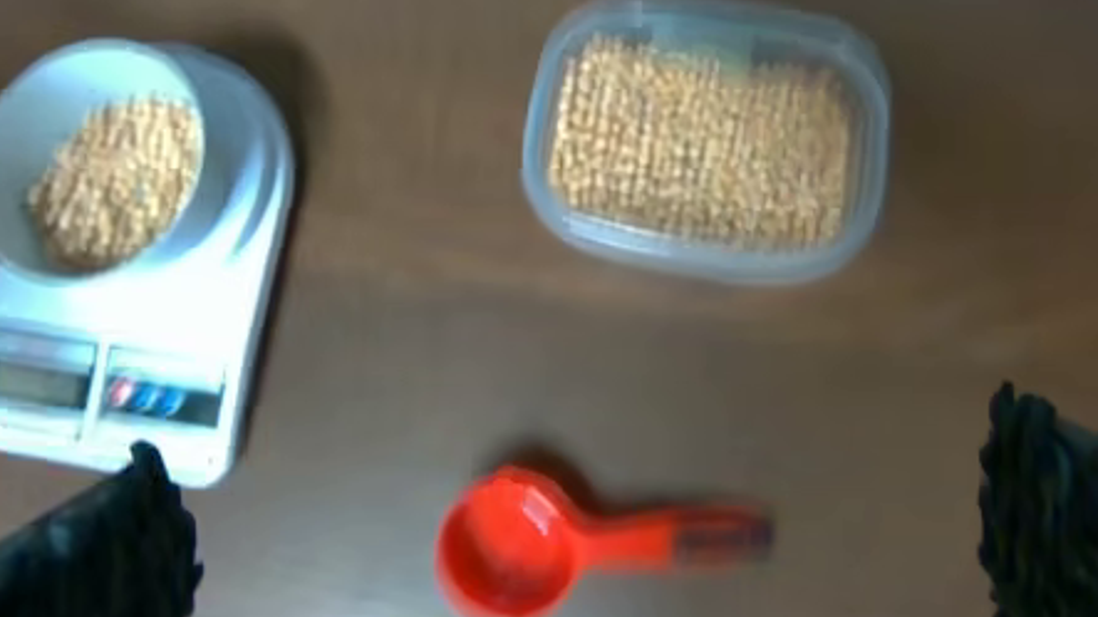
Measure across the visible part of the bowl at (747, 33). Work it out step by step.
Actual size ~ 16.3 cm
Edge pixels: (529, 107), (886, 166)
Size in the image = sqrt((886 - 529)**2 + (166 - 107)**2) = 362 px
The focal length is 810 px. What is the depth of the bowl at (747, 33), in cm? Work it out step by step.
Distance from the camera = focal length * actual size / size in the image = 810 * 16.3 / 362 = 36.5 cm
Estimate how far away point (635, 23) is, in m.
0.384
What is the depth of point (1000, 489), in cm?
8.4
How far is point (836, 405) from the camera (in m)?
0.397
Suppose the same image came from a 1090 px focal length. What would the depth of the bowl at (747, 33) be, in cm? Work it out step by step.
Distance from the camera = focal length * actual size / size in the image = 1090 * 16.3 / 362 = 49.1 cm
